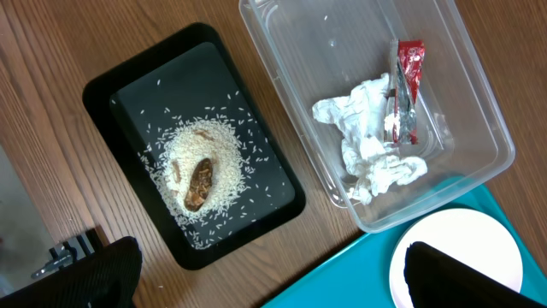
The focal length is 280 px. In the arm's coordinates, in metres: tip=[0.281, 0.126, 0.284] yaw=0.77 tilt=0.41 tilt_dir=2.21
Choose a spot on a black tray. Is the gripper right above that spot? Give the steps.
Black tray: pixel (186, 62)
Going straight down, the gripper lands at: (261, 168)
Error right in the image ~ -0.101 m
Error up in the image ~ 0.140 m
Image right, in the arm's axes = (cos(yaw), sin(yaw)) = (cos(0.77), sin(0.77)) = (0.718, 0.696)
Image up, in the arm's axes = (-sin(yaw), cos(yaw)) = (-0.696, 0.718)
Move = error right * image right + error up * image up = -0.101 * (0.718, 0.696) + 0.140 * (-0.696, 0.718) = (-0.170, 0.030) m
Target = tip + move = (0.281, 0.126) + (-0.170, 0.030) = (0.111, 0.156) m
Length of the move = sqrt((-0.170)**2 + 0.030**2) = 0.173 m
Lined up (within 0.02 m)? 0.173 >= 0.02, so no
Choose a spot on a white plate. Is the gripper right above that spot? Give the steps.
White plate: pixel (460, 231)
Going straight down, the gripper lands at: (261, 168)
Error right in the image ~ 0.285 m
Error up in the image ~ -0.087 m
Image right, in the arm's axes = (cos(yaw), sin(yaw)) = (cos(0.77), sin(0.77)) = (0.718, 0.696)
Image up, in the arm's axes = (-sin(yaw), cos(yaw)) = (-0.696, 0.718)
Move = error right * image right + error up * image up = 0.285 * (0.718, 0.696) + (-0.087) * (-0.696, 0.718) = (0.265, 0.136) m
Target = tip + move = (0.281, 0.126) + (0.265, 0.136) = (0.546, 0.262) m
Length of the move = sqrt(0.265**2 + 0.136**2) = 0.298 m
Lined up (within 0.02 m)? 0.298 >= 0.02, so no
